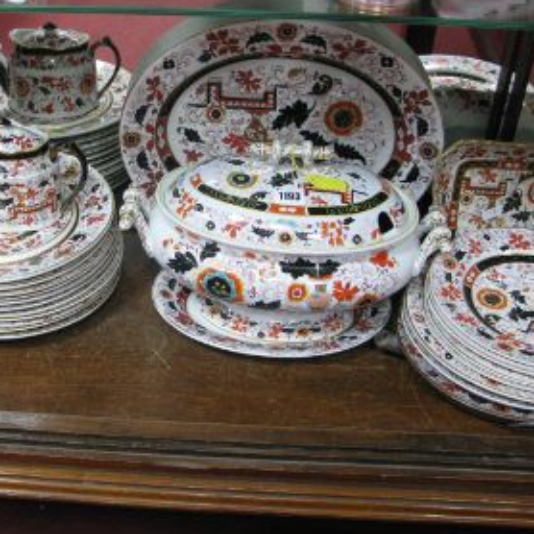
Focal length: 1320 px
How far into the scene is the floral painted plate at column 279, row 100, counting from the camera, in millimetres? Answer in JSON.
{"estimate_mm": 1699}
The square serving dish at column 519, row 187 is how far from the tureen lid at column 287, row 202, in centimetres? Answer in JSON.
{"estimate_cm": 38.5}
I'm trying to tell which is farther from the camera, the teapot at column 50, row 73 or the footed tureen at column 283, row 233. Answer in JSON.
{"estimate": "teapot"}
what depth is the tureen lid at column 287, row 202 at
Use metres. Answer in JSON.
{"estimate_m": 1.506}
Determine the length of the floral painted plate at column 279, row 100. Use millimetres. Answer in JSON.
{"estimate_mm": 394}
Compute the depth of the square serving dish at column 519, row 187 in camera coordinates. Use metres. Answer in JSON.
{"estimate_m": 1.714}
